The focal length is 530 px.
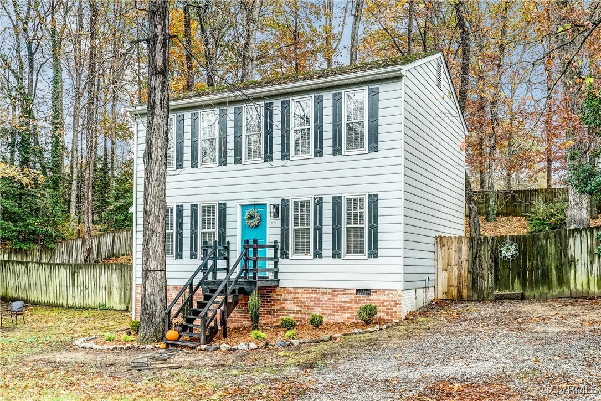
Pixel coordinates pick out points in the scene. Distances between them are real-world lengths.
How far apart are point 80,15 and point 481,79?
15.5m

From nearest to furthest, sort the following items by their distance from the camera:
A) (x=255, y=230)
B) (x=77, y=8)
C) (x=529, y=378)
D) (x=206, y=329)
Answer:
(x=529, y=378), (x=206, y=329), (x=255, y=230), (x=77, y=8)

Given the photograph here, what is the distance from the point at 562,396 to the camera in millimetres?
6039

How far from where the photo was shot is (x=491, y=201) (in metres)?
24.3

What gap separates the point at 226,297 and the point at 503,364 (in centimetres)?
628

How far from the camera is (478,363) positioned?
7895 mm

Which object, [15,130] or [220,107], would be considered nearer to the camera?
[220,107]

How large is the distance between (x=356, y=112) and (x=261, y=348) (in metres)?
5.94

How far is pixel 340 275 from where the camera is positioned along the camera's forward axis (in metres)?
12.5

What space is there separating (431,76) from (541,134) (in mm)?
4704

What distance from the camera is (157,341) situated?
11438 mm

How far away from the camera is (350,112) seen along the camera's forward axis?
12.8 metres

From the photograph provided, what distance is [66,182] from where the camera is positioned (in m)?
27.7

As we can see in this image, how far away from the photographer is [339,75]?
12625 millimetres

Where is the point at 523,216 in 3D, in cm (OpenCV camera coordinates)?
(1048, 77, 2480)

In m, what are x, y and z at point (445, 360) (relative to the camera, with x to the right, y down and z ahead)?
(2.26, 2.50, 8.23)

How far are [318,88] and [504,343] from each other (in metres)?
7.27

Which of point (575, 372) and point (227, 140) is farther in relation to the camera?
point (227, 140)

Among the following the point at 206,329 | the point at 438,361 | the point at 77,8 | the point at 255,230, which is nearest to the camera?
the point at 438,361

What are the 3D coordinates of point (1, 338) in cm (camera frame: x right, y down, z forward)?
(-745, 343, 1315)

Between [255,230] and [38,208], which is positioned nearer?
[255,230]

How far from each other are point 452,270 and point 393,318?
3317 mm

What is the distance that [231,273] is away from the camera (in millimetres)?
11789
